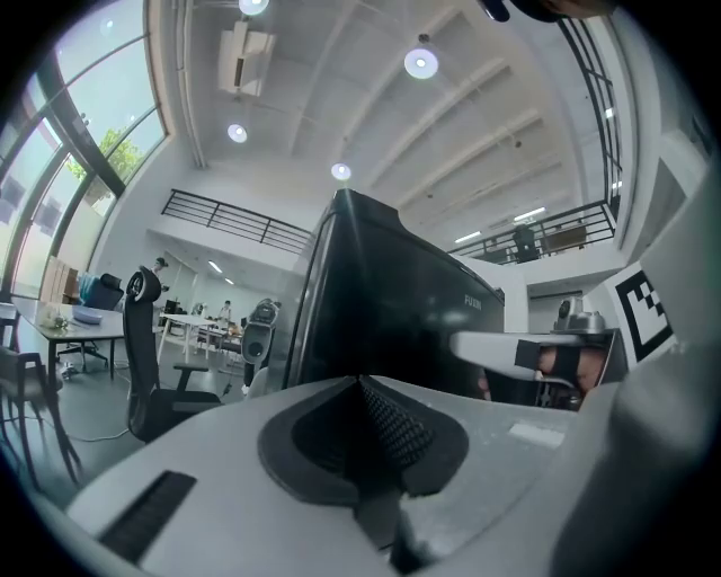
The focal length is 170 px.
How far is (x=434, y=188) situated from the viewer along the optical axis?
204.50 inches

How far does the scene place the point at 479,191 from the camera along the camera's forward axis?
464.9cm

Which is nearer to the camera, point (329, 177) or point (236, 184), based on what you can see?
point (236, 184)

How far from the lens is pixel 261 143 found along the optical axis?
3980mm

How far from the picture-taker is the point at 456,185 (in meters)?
4.821

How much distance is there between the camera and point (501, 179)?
12.997 feet

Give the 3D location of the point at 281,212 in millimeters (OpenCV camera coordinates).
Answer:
(-2245, -2241, 4377)

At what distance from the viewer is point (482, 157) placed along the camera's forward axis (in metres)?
3.602

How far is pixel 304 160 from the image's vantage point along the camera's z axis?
475.3cm

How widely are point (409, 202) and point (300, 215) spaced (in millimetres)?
4091

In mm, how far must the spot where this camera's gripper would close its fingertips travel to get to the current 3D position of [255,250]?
4690

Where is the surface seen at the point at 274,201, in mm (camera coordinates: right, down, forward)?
(-2461, -2588, 4295)

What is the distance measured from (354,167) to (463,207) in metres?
4.249

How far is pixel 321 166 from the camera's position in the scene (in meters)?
4.966

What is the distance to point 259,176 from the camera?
13.435 ft

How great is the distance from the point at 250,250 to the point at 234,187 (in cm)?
208.7

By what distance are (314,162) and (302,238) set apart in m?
2.837

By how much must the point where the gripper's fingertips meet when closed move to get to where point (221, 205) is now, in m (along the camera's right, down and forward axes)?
(-3.705, -2.332, 3.433)

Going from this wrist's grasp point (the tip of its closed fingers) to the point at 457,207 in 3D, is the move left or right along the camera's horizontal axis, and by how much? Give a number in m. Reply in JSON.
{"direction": "right", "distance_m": 3.695}

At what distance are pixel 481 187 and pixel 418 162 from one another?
7.722 feet

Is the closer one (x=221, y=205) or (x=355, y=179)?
(x=221, y=205)

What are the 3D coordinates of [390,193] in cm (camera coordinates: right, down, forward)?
(116.4, -369.9, 590.0)

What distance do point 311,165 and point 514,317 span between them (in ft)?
21.566

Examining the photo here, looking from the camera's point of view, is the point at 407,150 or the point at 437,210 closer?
the point at 407,150
